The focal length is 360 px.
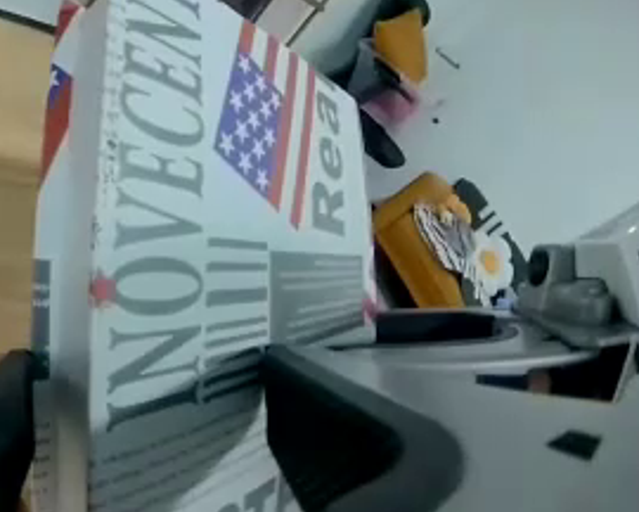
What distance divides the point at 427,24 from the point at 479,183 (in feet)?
3.11

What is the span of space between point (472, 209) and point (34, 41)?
89.69 inches

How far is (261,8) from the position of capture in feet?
4.68

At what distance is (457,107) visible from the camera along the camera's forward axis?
207.7 cm

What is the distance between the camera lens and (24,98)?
0.582 ft

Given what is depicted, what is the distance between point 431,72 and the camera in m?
2.02

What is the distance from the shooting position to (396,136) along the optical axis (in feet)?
7.14

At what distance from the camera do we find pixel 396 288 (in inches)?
73.73

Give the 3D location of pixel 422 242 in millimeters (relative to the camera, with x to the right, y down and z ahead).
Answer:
(460, -51, 1732)

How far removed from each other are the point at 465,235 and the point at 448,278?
375 mm

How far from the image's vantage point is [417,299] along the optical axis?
70.32 inches

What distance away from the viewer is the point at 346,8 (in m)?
1.56

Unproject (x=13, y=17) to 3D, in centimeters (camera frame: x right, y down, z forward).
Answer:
(-85.9, -72.2, 63.2)

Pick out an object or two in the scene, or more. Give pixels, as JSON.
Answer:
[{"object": "book", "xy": [195, 266]}]
